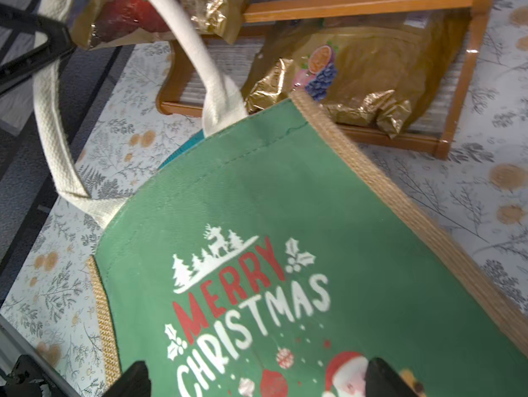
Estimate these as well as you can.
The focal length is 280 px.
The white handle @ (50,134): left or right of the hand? left
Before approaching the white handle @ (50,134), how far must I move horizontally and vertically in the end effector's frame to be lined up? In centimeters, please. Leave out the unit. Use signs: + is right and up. -15.0, 4.5
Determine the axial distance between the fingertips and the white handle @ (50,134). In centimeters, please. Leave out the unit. 14.4
